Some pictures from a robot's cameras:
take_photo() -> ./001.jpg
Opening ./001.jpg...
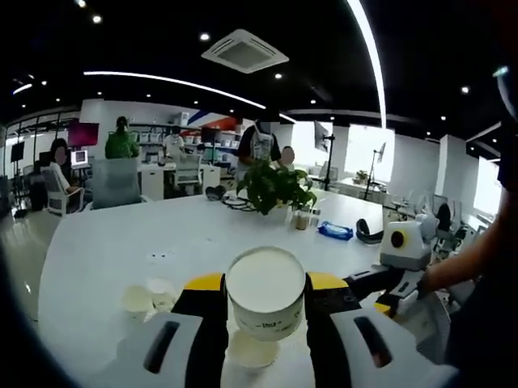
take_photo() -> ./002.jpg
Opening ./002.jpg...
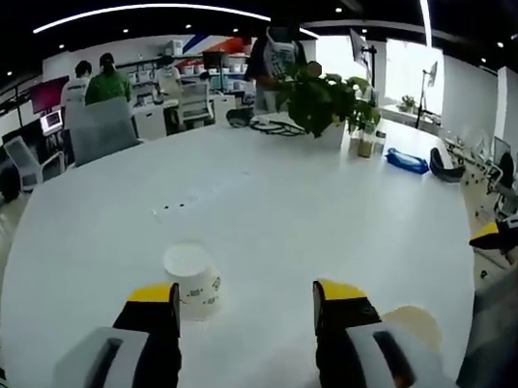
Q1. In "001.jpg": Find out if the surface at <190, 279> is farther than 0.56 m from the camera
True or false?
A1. false

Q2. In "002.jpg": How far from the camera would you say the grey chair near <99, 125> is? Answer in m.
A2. 0.95 m

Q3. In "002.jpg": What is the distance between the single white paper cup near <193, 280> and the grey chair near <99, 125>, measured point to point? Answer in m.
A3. 1.32 m

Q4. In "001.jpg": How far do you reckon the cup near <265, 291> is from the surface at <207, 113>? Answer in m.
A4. 6.48 m

